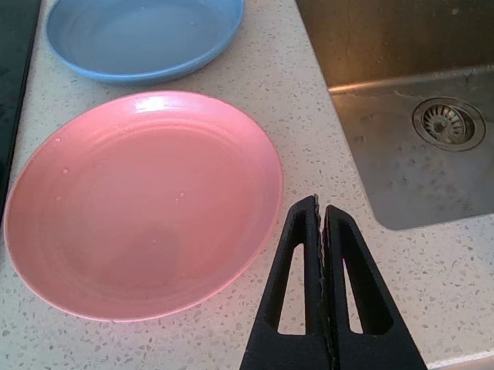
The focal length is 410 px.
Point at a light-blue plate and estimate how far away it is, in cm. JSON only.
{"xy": [127, 41], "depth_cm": 42.3}
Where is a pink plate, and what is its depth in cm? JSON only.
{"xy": [143, 208], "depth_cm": 31.4}
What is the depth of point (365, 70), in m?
0.690
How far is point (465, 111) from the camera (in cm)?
69.4
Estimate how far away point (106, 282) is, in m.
0.282
